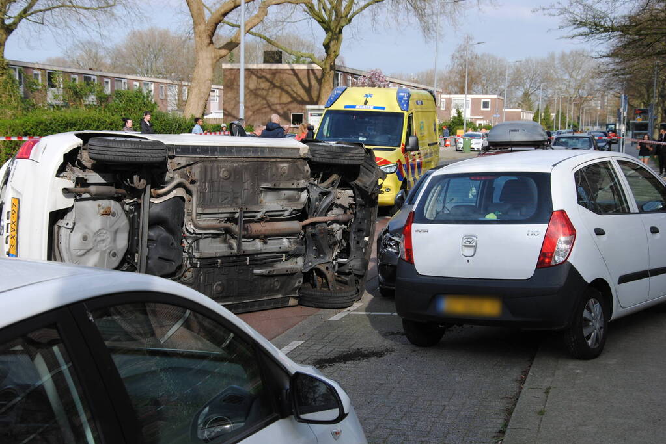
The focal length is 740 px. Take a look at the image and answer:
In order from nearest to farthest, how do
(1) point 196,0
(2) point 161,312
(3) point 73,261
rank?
1. (2) point 161,312
2. (3) point 73,261
3. (1) point 196,0

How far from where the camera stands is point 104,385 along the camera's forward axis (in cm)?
184

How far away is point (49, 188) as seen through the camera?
639 centimetres

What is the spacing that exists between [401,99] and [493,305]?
37.7 feet

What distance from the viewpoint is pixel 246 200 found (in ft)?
24.2

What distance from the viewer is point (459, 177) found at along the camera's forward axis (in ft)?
21.0

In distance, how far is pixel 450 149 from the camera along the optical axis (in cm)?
6025

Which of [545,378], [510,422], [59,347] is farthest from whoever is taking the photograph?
[545,378]

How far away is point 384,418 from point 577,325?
183 centimetres

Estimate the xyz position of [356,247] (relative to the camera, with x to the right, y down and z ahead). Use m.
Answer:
(0.27, 0.29, 8.55)

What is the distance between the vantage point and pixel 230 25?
109 ft

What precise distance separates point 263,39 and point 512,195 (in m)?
32.3

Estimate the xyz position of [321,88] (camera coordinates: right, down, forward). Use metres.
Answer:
(-0.59, -7.12, 39.09)

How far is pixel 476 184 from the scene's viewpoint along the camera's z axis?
627 centimetres

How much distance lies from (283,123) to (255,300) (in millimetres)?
42890

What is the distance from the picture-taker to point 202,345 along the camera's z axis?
2.33m

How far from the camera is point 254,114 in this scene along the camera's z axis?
50.9m

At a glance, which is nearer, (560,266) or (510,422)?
(510,422)

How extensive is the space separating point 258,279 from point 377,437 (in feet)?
11.1

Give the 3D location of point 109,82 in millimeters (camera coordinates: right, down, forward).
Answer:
(-18683, -11656, 61625)

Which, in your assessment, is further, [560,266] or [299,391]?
[560,266]

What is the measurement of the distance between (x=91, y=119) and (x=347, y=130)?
10833 millimetres

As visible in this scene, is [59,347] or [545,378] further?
[545,378]
